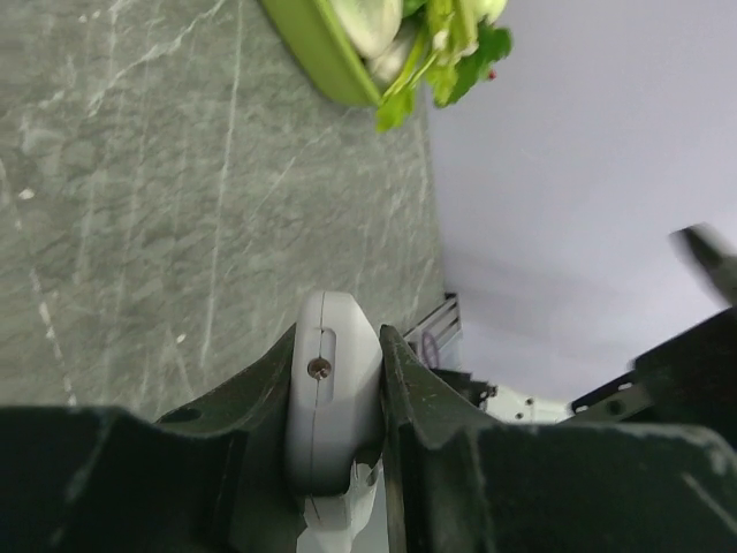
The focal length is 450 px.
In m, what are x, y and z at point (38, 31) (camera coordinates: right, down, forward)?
(-0.196, -0.148, 0.267)

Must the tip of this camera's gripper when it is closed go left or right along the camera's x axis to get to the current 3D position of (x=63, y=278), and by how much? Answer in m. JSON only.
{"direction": "left", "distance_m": 0.185}

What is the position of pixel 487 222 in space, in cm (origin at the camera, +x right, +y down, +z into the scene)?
(20.4, -9.5, 76.0)

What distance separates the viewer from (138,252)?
323 mm

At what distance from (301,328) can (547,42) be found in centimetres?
69.9

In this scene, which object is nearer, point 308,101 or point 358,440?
point 358,440

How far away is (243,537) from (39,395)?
272 mm

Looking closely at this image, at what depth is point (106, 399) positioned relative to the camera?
30.5 centimetres

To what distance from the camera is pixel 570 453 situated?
33 mm

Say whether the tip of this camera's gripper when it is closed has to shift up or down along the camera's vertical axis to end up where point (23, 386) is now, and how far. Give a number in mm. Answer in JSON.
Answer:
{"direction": "down", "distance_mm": 46}

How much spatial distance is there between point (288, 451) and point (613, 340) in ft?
2.45

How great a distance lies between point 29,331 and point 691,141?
74.1 cm

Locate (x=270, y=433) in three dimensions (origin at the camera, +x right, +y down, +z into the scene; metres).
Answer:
(-0.017, 0.027, 0.079)

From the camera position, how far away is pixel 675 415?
0.16 metres

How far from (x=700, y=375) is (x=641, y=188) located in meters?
0.57

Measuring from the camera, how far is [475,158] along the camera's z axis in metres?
0.74

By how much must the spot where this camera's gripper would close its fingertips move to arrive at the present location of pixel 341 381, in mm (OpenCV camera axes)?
(0, 5, -50)

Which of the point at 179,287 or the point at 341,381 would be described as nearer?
the point at 341,381

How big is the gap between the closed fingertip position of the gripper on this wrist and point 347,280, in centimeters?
39.7

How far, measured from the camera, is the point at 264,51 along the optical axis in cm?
42.2

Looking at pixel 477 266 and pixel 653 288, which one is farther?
pixel 477 266

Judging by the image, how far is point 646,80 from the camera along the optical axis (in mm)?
596

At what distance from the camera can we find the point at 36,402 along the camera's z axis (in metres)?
0.27

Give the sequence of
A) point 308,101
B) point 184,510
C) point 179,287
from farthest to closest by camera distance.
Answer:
point 308,101, point 179,287, point 184,510

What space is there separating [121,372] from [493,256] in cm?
61.1

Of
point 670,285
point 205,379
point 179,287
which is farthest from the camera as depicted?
point 670,285

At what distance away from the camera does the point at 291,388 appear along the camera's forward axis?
0.10m
